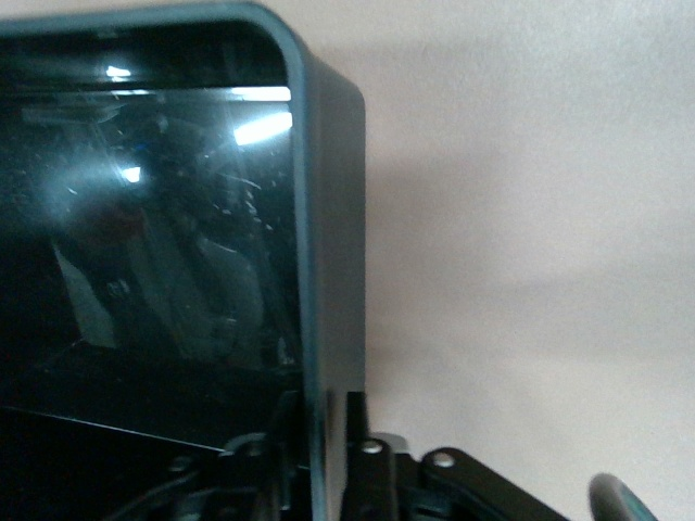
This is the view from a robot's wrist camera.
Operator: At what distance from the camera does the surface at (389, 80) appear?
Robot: 17.3cm or so.
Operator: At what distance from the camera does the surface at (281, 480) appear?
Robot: 12.1cm or so.
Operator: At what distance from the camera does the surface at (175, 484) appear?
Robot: 10.2cm or so.
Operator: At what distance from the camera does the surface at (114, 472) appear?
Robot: 22.6cm or so.
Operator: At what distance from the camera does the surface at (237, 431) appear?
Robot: 24.4cm or so.
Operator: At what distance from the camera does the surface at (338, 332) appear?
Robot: 13.3cm or so.
